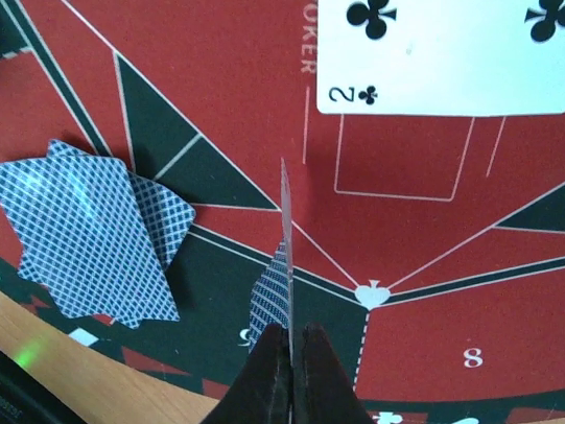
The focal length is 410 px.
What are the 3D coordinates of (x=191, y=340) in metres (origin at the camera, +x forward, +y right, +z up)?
(0.215, -0.047, -0.067)

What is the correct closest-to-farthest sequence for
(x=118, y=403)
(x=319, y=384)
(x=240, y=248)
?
(x=319, y=384), (x=240, y=248), (x=118, y=403)

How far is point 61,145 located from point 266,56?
0.283ft

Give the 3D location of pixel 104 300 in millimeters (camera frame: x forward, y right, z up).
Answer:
(199, -86, -43)

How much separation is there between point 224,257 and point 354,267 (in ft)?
0.189

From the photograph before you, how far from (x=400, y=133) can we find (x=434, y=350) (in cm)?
11.6

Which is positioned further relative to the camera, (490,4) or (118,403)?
(118,403)

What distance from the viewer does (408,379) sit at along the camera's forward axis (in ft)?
0.701

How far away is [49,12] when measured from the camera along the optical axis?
0.134 m

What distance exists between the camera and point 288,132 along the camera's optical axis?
14.8 cm

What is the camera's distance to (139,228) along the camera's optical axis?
0.166 m

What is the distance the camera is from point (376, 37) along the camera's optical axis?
0.415ft

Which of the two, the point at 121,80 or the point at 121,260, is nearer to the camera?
the point at 121,80

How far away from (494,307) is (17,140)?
0.701ft

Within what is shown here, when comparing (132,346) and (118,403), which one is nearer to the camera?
(132,346)

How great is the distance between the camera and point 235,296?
0.638 feet

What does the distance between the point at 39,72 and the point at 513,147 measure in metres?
0.172

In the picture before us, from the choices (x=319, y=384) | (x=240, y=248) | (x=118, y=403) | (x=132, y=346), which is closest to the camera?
(x=319, y=384)

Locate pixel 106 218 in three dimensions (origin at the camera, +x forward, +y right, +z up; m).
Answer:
(0.170, -0.073, -0.003)

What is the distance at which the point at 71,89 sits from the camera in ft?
0.486

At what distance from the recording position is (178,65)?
139mm

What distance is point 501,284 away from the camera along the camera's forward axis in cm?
17.5

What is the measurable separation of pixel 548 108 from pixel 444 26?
0.046 metres
